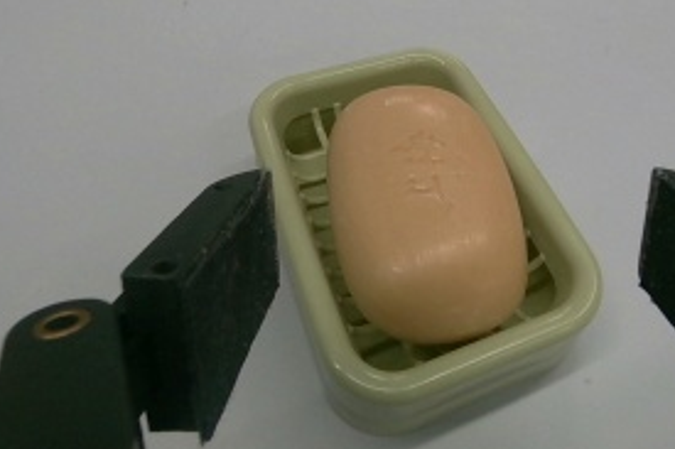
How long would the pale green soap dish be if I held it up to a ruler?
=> It's 12.4 cm long.
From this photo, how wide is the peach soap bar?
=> Roughly 5.4 cm.
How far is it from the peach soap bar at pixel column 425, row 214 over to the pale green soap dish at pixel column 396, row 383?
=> 4.5 cm or so.
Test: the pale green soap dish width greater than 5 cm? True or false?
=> True
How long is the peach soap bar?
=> It's 8.3 cm long.
